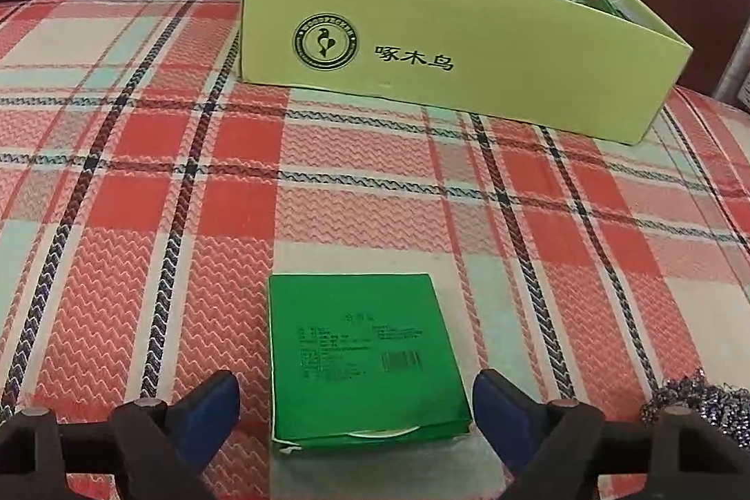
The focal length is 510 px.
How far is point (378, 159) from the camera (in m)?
0.26
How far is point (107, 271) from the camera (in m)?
0.19
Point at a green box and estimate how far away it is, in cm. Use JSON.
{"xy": [528, 55], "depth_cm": 27.2}
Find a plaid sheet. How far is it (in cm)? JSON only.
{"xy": [61, 208], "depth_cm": 20.1}
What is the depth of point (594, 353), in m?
0.20
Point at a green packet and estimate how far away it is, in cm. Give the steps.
Position in the image: (363, 367)
Opposite edges: (271, 363), (454, 358)
Apparent size = √((454 − 271)² + (363 − 358)²) = 183 px
Actual size ≈ 5.6 cm
Depth = focal length × actual size ÷ apparent size = 510 × 5.6 ÷ 183 = 15.6 cm
